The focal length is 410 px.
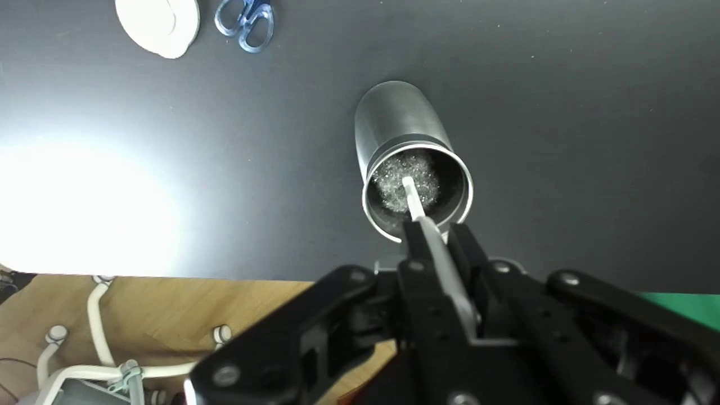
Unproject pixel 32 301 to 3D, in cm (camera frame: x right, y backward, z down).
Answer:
(-125.5, -157.5, 37.2)

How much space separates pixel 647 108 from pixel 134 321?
1.736m

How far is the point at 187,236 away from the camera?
1.943 ft

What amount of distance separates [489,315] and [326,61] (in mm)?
431

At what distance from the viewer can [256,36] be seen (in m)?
0.475

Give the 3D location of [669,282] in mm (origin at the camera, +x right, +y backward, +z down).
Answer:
(476, -640, 122)

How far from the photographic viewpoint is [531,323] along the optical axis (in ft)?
0.309

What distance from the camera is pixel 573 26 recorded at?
18.74 inches

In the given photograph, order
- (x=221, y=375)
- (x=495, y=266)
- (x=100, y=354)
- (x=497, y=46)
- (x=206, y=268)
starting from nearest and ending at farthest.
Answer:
(x=221, y=375)
(x=495, y=266)
(x=497, y=46)
(x=206, y=268)
(x=100, y=354)

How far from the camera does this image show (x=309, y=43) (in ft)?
1.574

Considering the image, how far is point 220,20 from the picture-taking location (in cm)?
46.6

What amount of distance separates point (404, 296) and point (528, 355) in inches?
1.27

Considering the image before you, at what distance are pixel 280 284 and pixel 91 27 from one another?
1172 millimetres

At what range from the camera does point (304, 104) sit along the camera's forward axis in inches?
20.14

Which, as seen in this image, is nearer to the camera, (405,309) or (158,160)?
(405,309)

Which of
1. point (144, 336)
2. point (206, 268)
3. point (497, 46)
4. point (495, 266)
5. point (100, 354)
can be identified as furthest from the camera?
point (144, 336)

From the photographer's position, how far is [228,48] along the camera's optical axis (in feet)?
1.581

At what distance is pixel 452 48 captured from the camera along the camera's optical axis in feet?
1.588

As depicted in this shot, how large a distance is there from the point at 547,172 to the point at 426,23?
0.255 metres

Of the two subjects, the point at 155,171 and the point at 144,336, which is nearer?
the point at 155,171

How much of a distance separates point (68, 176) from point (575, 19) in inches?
26.04

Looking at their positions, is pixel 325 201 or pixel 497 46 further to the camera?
pixel 325 201

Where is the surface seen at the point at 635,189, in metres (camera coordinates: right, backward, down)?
(0.376, -0.569, -0.021)
